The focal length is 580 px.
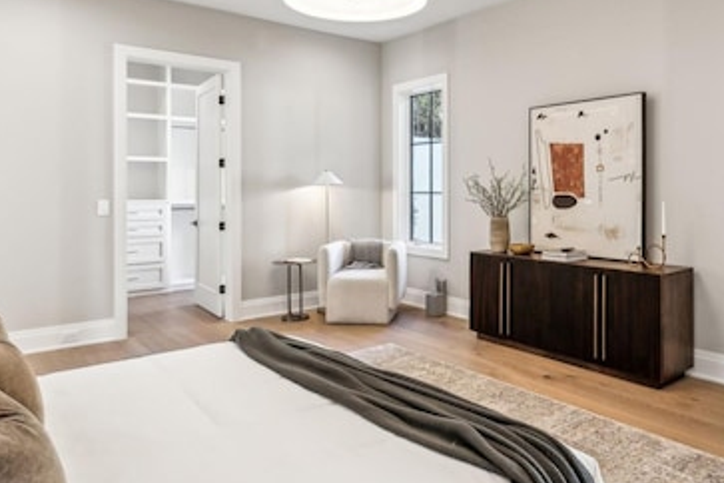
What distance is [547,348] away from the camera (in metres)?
4.08

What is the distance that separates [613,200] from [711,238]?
705mm

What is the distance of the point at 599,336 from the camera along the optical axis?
12.1 feet

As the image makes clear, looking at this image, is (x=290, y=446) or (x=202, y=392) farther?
(x=202, y=392)

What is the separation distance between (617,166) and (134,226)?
5.60m

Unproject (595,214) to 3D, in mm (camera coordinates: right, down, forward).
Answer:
(1723, -197, 4084)

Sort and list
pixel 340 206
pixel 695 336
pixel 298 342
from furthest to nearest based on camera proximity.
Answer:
pixel 340 206
pixel 695 336
pixel 298 342

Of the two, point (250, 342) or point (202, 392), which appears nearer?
point (202, 392)

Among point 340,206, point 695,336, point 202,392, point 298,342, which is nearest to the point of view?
point 202,392

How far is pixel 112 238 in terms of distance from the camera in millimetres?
5022

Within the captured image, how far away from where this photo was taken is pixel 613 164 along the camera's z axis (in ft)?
12.9

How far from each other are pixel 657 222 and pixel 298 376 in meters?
2.87

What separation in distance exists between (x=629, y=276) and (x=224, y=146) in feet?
12.5

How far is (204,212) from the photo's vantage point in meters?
6.27

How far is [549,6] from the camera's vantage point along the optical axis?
4.43 meters

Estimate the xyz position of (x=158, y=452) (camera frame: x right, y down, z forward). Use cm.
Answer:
(-51, 53, 160)

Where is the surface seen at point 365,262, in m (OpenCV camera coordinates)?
(0.07, 0.20, 5.82)

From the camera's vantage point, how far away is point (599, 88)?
409 centimetres

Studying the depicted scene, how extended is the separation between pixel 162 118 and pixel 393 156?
289cm

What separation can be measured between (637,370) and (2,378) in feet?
10.7

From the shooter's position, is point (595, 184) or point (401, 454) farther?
point (595, 184)

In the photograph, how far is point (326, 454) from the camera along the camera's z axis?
1.54 metres

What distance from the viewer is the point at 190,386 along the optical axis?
211cm
